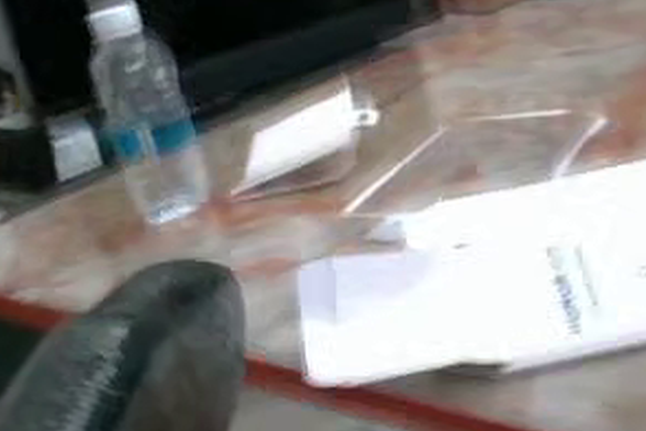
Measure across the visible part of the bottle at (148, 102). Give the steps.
Actual size ≈ 4.8 cm
Opposite edges: (105, 116), (181, 93)
Size in the image = √((181 - 105)² + (116 - 93)²) = 79 px
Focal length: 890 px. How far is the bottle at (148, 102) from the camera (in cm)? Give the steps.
Distance = focal length × actual size / size in the image = 890 × 4.8 / 79 = 54.1 cm
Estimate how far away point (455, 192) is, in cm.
50.5
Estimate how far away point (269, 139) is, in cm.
63.2
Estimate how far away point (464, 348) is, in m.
0.304
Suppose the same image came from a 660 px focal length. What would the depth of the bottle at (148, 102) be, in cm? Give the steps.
Distance = focal length × actual size / size in the image = 660 × 4.8 / 79 = 40.1 cm
